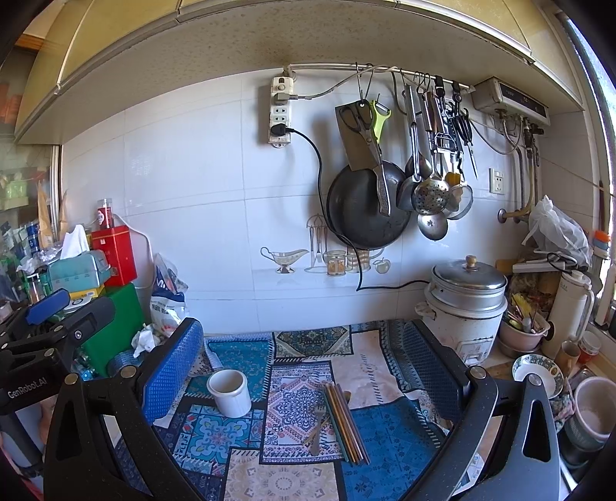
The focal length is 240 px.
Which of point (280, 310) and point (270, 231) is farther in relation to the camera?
point (280, 310)

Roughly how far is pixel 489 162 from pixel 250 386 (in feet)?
3.311

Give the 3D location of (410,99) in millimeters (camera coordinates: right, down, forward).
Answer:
(274, -389, 458)

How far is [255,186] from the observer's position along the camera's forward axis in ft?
2.006

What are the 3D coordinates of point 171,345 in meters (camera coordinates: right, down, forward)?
(-0.053, 0.037, 0.082)

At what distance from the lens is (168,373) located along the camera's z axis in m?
0.073

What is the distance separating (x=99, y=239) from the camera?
558mm

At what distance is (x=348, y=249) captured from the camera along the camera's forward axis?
25.72 inches

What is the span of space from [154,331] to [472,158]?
1.102 m

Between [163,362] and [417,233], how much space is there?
697mm

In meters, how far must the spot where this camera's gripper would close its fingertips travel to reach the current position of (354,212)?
0.461

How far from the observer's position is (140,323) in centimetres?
63.4

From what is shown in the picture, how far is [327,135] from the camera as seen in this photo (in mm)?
572

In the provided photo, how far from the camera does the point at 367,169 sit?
51.7 centimetres

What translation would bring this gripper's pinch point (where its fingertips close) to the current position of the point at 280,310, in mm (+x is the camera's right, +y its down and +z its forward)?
(-63, 130, 573)

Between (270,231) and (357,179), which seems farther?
(270,231)

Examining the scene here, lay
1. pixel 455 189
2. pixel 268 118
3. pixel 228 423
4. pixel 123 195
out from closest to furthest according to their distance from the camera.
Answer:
1. pixel 228 423
2. pixel 455 189
3. pixel 268 118
4. pixel 123 195

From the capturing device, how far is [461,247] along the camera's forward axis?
2.118ft

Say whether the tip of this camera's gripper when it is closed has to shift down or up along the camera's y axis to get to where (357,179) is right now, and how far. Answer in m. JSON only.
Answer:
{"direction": "up", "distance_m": 0.213}

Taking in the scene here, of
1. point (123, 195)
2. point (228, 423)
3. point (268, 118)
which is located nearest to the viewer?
point (228, 423)

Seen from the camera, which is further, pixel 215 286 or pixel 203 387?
pixel 215 286

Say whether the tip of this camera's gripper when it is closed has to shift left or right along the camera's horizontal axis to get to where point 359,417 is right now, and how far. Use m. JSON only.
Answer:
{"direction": "right", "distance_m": 0.130}

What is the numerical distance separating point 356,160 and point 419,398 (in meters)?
0.597

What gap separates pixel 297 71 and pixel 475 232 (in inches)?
29.12

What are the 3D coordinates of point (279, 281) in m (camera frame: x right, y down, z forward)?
(-0.063, 0.077, 0.680)

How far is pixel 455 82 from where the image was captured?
43.6 cm

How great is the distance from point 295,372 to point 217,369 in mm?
224
